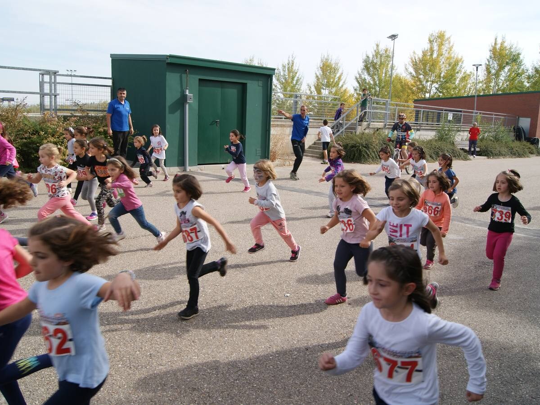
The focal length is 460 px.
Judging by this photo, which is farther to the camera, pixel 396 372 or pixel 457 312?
pixel 457 312

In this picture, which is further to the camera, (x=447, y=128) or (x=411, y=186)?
(x=447, y=128)

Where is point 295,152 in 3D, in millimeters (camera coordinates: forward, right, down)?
(14273, 785, -1537)

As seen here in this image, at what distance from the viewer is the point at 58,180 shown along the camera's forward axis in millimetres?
6554

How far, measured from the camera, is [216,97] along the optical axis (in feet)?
51.8

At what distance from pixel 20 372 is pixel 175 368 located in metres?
1.19

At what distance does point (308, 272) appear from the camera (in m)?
5.90

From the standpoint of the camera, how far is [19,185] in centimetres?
306

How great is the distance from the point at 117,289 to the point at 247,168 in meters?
14.3

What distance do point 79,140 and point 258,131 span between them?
378 inches

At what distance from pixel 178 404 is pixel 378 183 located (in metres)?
11.9

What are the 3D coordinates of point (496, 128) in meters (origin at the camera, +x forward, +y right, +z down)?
(32.30, 15.84, -5.15)

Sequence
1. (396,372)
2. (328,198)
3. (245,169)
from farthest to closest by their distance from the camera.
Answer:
(245,169), (328,198), (396,372)

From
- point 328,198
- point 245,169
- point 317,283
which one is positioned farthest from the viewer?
point 245,169

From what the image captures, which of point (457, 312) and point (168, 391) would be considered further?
point (457, 312)

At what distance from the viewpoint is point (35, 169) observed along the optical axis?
1244cm

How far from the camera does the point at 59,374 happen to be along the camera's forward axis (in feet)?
7.59

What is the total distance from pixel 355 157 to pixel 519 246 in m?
13.2

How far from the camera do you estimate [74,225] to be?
235 centimetres

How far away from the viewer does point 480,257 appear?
6841 mm

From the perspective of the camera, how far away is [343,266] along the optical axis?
15.5ft

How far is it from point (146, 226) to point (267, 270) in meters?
2.02

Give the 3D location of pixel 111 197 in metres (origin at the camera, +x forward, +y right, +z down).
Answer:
(7.52, -2.57, -0.08)
